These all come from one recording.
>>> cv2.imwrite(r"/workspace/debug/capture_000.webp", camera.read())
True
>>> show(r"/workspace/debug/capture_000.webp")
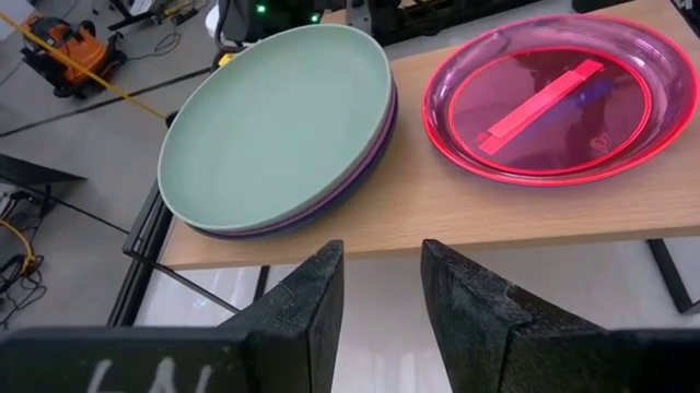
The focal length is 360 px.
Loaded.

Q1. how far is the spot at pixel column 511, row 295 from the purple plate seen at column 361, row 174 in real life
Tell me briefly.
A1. Estimated: 172 millimeters.

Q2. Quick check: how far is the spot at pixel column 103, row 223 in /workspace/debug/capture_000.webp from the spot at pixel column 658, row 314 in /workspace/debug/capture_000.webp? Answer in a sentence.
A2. It's about 2464 millimeters.

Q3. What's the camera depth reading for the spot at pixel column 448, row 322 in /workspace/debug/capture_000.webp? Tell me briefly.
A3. Roughly 86 millimeters from the viewpoint.

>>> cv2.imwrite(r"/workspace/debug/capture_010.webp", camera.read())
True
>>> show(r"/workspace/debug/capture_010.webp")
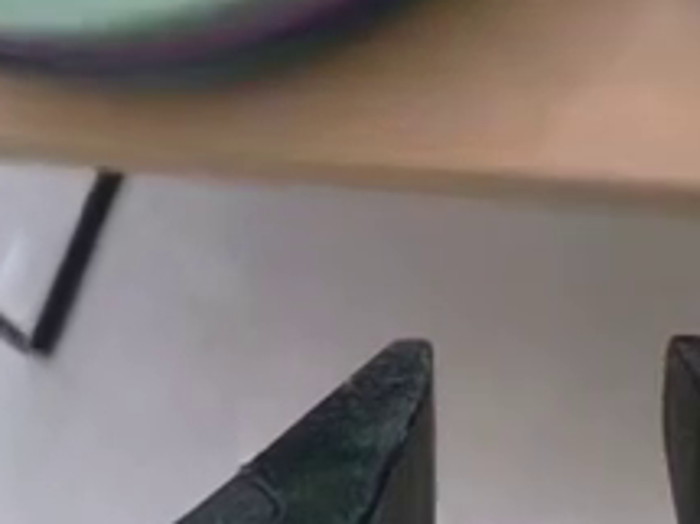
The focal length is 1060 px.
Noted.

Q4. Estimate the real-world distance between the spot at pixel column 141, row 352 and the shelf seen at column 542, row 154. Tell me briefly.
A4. Approximately 227 millimeters.

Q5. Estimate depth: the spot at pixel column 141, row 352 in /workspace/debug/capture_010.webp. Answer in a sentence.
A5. It's about 403 millimeters away.

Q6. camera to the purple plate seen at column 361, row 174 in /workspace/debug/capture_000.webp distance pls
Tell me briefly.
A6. Around 237 millimeters.

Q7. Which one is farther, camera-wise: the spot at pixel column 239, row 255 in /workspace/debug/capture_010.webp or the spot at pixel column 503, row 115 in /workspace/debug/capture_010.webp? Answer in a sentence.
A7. The spot at pixel column 239, row 255 in /workspace/debug/capture_010.webp lies farther out.

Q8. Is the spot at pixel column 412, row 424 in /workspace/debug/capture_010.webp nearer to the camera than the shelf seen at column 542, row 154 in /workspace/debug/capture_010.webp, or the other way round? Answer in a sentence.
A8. That's the spot at pixel column 412, row 424 in /workspace/debug/capture_010.webp.

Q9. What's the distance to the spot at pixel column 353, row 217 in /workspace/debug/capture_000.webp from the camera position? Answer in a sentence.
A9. It's roughly 251 millimeters from the lens.

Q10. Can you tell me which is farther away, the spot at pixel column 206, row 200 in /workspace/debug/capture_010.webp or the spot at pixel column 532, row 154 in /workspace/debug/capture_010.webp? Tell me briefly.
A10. The spot at pixel column 206, row 200 in /workspace/debug/capture_010.webp.

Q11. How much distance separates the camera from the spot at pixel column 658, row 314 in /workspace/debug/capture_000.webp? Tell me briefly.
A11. Looks like 284 millimeters.

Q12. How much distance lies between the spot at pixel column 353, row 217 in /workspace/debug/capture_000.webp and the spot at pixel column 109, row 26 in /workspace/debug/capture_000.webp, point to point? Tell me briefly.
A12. Around 4559 millimeters, point to point.

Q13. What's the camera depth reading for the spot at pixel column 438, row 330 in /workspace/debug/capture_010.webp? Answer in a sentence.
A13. It's roughly 376 millimeters from the lens.

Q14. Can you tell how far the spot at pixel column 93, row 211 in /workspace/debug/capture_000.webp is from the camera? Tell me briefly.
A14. Roughly 2146 millimeters.

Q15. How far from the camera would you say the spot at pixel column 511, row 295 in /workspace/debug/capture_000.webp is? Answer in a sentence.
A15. It's roughly 70 millimeters from the lens.

